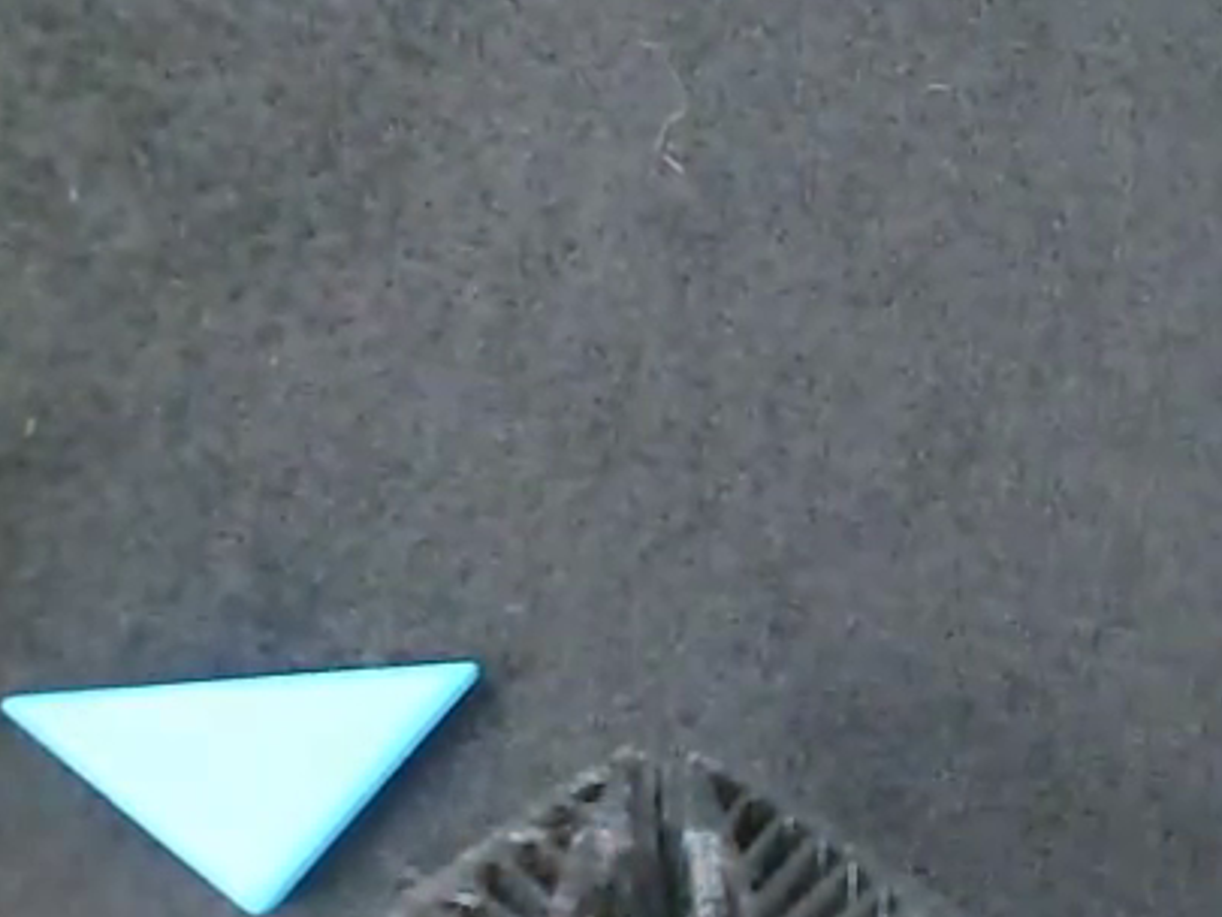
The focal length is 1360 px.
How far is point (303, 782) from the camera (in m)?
0.143
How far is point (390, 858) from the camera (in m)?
0.150
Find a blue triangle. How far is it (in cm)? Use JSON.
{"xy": [260, 761], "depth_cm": 14.3}
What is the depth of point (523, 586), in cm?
15.7
